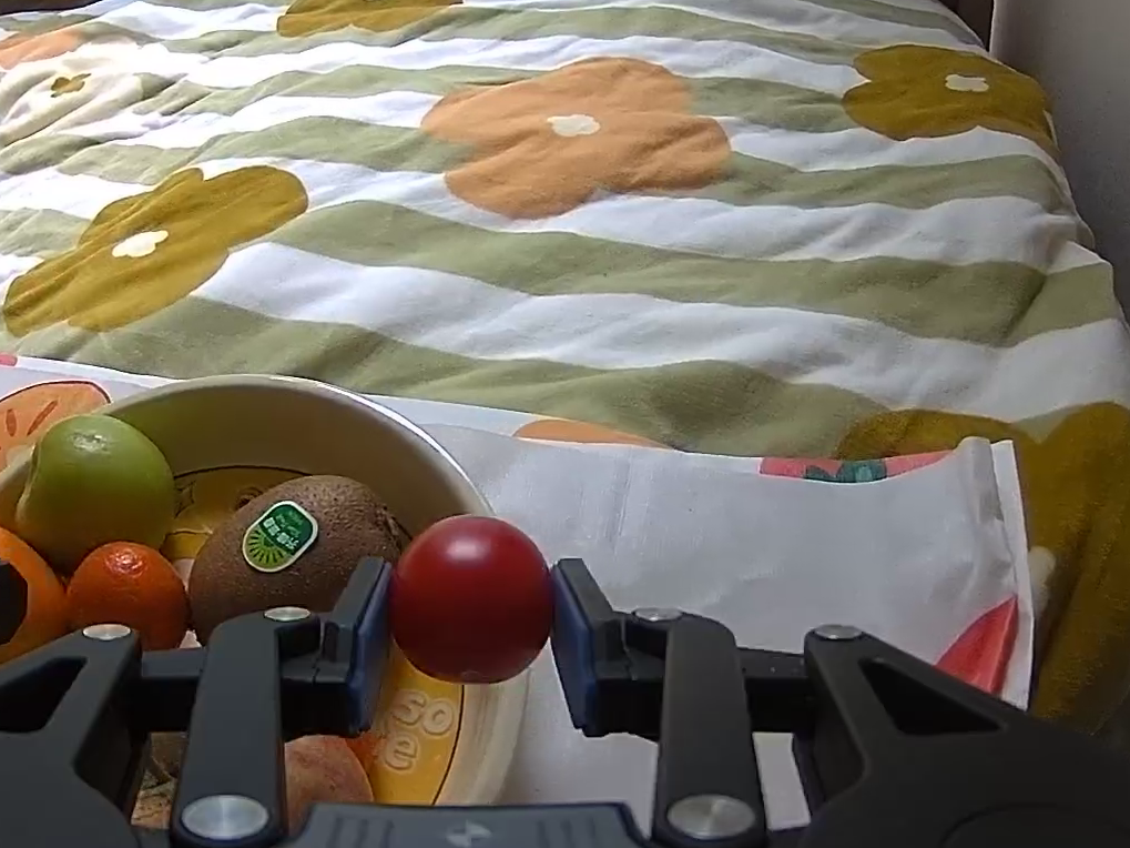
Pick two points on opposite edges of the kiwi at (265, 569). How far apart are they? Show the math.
Real size ≈ 6.1 cm
Edge pixels: (193, 618), (376, 496)
Size in the image = sqrt((376 - 193)^2 + (618 - 496)^2) = 220 px
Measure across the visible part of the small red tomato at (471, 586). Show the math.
Real size ≈ 2.8 cm
Edge pixels: (471, 516), (471, 682)
Size in the image = 682 - 516 = 166 px
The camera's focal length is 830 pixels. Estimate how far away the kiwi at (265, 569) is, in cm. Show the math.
Depth = focal length * real size / size in the image = 830 * 6.1 / 220 = 23.0 cm
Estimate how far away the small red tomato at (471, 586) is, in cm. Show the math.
Depth = focal length * real size / size in the image = 830 * 2.8 / 166 = 14.0 cm
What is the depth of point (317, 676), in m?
0.097
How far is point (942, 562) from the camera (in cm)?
20.5
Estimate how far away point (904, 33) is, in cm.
81.6
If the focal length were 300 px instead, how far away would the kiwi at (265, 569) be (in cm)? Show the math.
Depth = focal length * real size / size in the image = 300 * 6.1 / 220 = 8.3 cm
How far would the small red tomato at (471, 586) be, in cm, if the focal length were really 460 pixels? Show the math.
Depth = focal length * real size / size in the image = 460 * 2.8 / 166 = 7.8 cm
